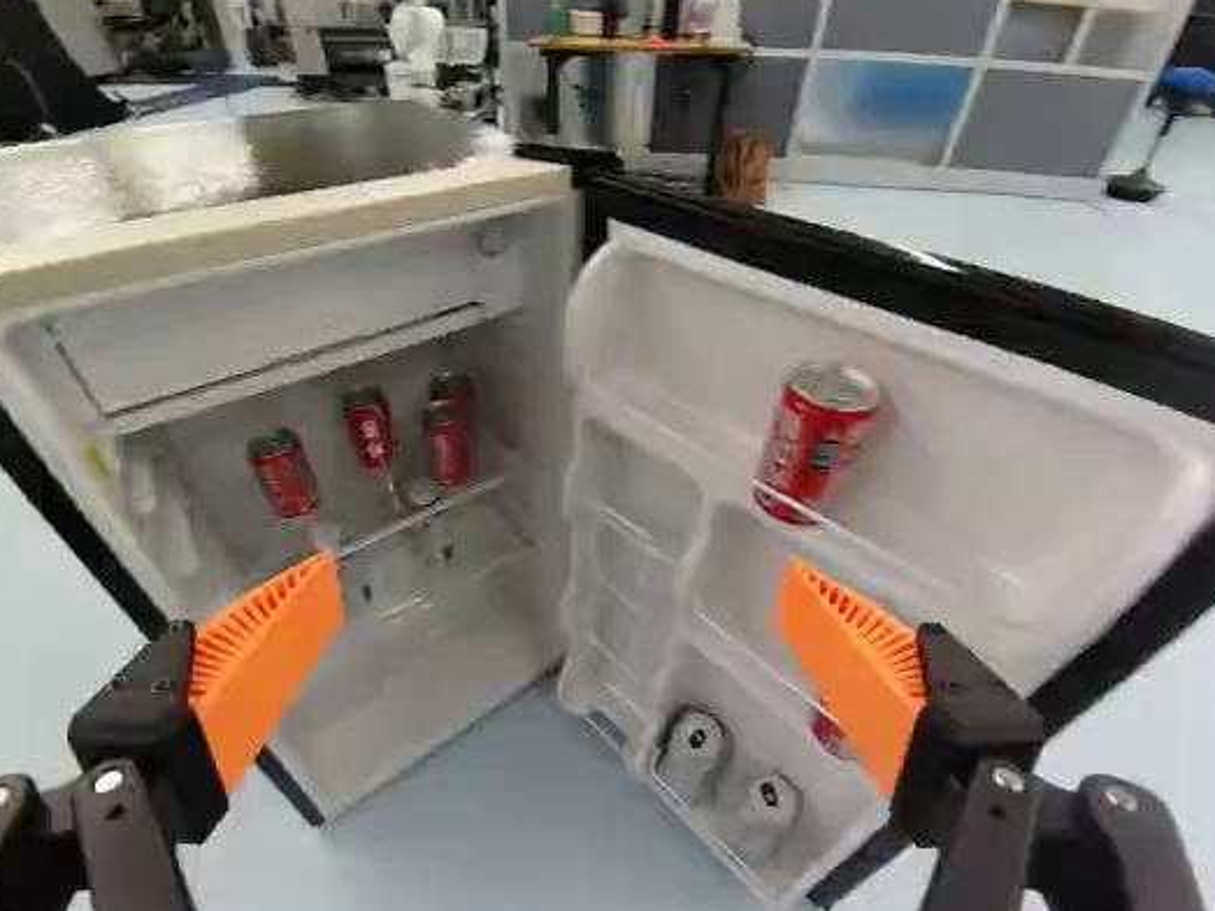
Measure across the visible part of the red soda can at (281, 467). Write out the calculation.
Physical span: about 10.5 cm
Edge pixels: (267, 434), (301, 514)
Span in pixels = sqrt((301 - 267)^2 + (514 - 434)^2) = 87 px
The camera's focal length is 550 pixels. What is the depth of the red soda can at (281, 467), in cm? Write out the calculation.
Depth = focal length * physical span / span in pixels = 550 * 10.5 / 87 = 66.4 cm
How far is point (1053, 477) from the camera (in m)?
0.29
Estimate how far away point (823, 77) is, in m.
3.01
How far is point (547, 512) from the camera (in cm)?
77.3
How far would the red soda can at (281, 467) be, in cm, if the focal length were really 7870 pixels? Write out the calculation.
Depth = focal length * physical span / span in pixels = 7870 * 10.5 / 87 = 949.8 cm
